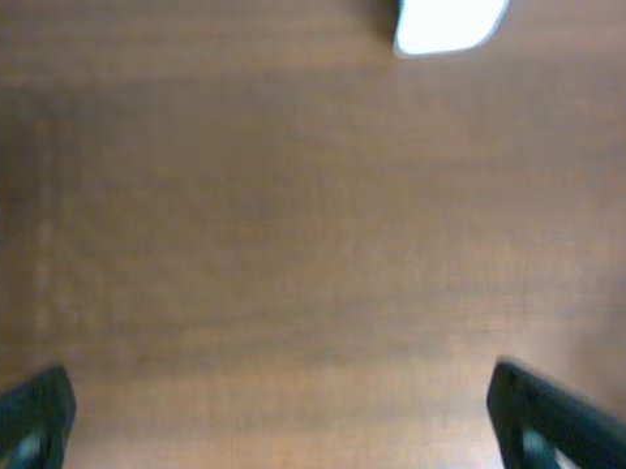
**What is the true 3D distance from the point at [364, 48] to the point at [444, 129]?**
Looks like 11 cm.

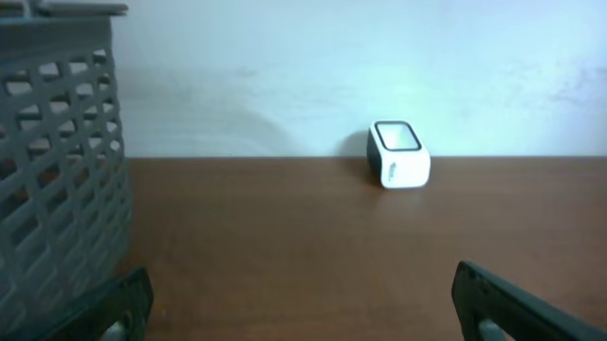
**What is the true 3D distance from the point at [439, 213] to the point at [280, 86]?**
Looks like 36 cm.

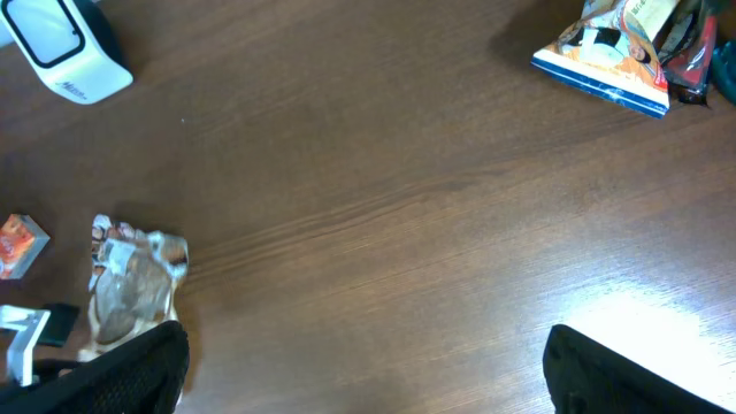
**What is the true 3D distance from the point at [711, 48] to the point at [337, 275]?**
Looks like 48 cm.

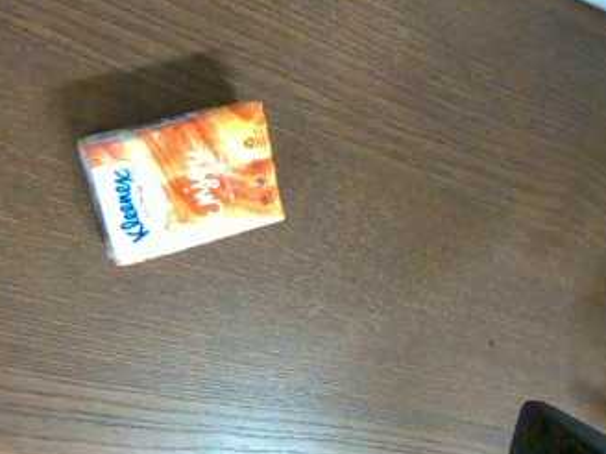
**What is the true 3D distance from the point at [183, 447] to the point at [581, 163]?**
Looks like 26 cm.

